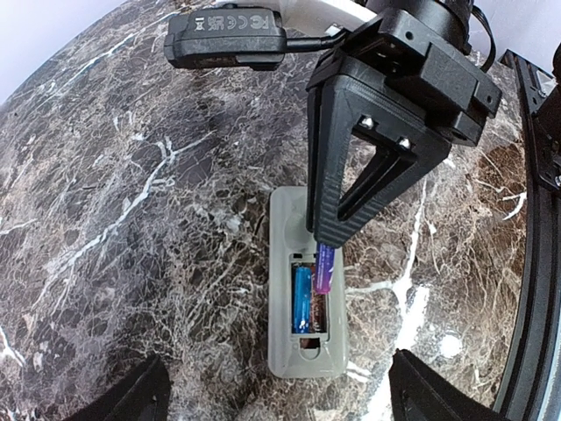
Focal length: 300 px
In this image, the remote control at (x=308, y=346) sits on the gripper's right.
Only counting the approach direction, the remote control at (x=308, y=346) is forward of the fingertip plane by 56mm.
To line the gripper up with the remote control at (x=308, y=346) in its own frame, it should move 18mm right and 52mm down.
